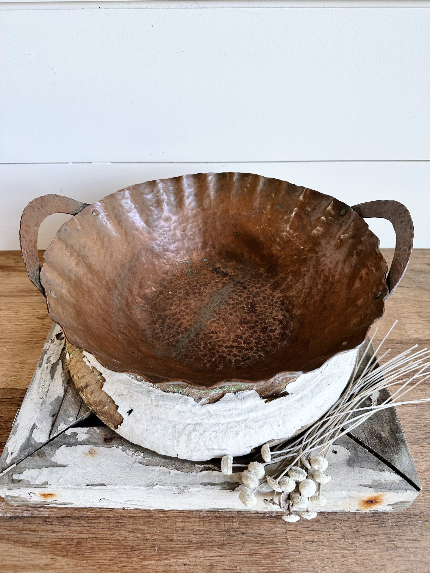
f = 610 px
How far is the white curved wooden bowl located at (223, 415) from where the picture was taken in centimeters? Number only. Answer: 48.3
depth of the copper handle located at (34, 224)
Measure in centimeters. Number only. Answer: 52.2
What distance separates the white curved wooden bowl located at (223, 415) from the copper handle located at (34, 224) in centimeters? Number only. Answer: 22.7
